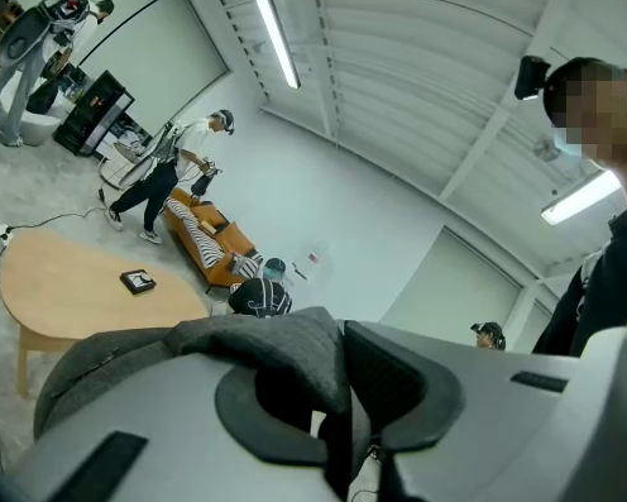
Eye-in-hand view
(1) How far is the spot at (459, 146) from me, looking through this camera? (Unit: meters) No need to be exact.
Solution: 1.5 m
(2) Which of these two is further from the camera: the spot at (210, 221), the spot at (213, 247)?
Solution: the spot at (210, 221)
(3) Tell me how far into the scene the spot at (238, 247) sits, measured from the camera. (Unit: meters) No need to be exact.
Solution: 2.5 m
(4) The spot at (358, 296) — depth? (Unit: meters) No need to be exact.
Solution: 2.2 m
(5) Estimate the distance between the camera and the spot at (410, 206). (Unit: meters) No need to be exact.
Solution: 2.3 m
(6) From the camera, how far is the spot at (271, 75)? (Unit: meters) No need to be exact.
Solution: 2.5 m
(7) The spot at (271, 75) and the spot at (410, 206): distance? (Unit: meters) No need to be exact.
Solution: 3.2 m
